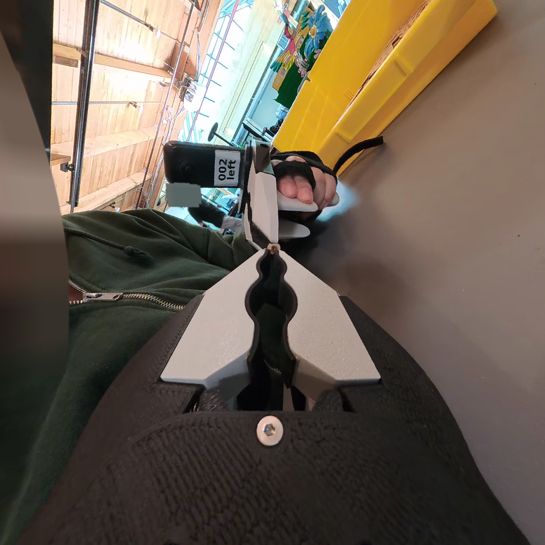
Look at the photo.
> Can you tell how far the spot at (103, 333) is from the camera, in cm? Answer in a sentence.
The distance from the camera to the spot at (103, 333) is 16.9 cm.
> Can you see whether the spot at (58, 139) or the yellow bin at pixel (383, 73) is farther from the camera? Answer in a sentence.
Between the yellow bin at pixel (383, 73) and the spot at (58, 139), the one that lies farther from the camera is the spot at (58, 139).
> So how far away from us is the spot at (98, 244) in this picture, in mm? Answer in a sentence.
The spot at (98, 244) sits 278 mm from the camera.
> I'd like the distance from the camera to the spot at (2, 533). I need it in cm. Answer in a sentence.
Looking through the camera, the spot at (2, 533) is about 11.1 cm away.
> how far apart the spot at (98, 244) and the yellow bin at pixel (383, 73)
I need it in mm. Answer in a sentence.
In the real scene, the spot at (98, 244) and the yellow bin at pixel (383, 73) are separated by 356 mm, point to point.
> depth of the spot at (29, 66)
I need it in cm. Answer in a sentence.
The camera is separated from the spot at (29, 66) by 165.7 cm.
